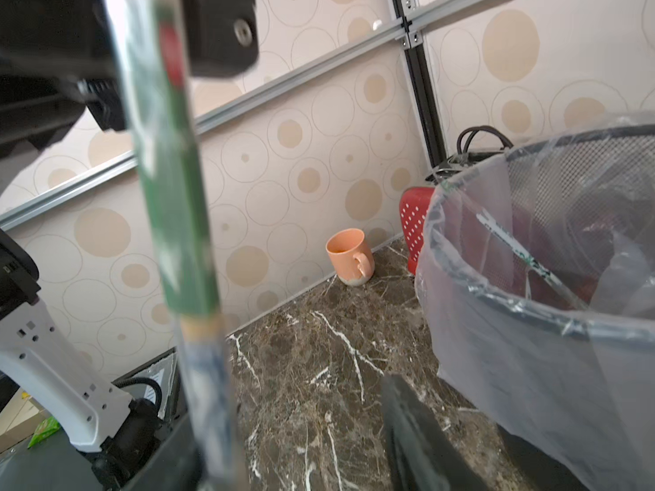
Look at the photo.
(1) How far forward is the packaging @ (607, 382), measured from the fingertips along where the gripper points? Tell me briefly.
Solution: Roughly 4.0 centimetres.
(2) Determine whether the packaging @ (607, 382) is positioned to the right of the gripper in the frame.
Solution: yes
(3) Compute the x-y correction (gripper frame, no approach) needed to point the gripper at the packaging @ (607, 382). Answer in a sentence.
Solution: It's 15.2 centimetres right and 4.8 centimetres down.
